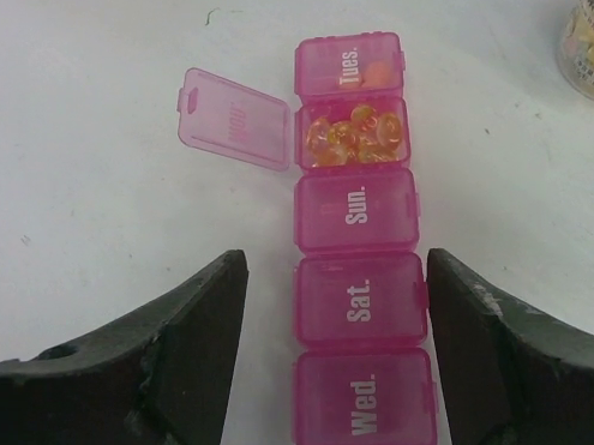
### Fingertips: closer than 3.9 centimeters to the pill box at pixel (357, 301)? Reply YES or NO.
YES.

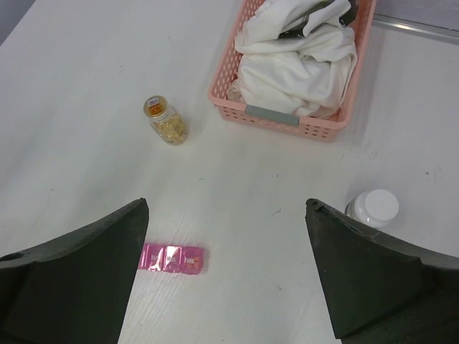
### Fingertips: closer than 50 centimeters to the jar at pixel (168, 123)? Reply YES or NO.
YES.

